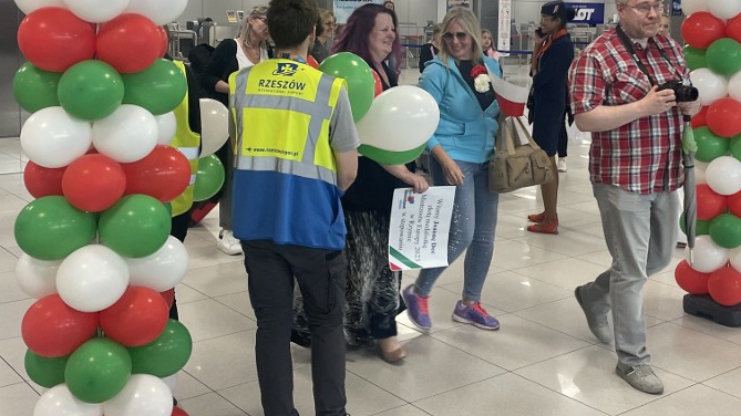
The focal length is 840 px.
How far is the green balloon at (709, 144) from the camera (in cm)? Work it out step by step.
Edge pixels: (705, 127), (705, 162)
True size ≈ 17.6 cm
Size in the image = 162 − 127 = 35 px
Distance from the camera = focal length × true size ÷ size in the image = 840 × 17.6 ÷ 35 = 422.4 cm
